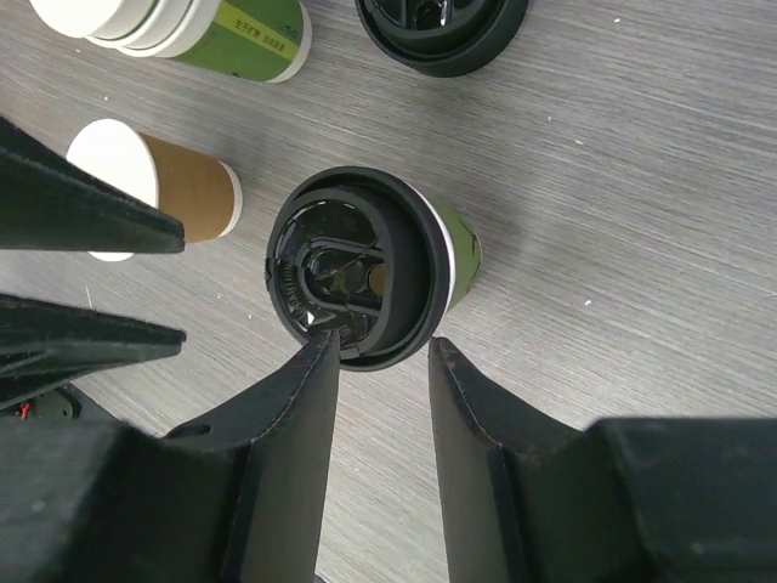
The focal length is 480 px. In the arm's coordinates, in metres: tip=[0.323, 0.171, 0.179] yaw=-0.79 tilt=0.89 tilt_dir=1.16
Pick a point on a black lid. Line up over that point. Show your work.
Black lid: at (441, 37)
Where the gripper would land: (494, 303)
Error right in the picture ≈ -0.016 m
Error up in the picture ≈ 0.140 m
Picture right, in the arm's axes = (cos(yaw), sin(yaw)) = (cos(-0.79), sin(-0.79)) = (0.704, -0.710)
Picture up, in the arm's axes = (-sin(yaw), cos(yaw)) = (0.710, 0.704)
Move = error right × picture right + error up × picture up = -0.016 × (0.704, -0.710) + 0.140 × (0.710, 0.704) = (0.088, 0.110) m
New position = tip + move = (0.323, 0.171) + (0.088, 0.110) = (0.411, 0.281) m
Length of the move = √(0.088² + 0.110²) = 0.141 m
Already lined up (within 0.02 m)? 0.141 ≥ 0.02, so no
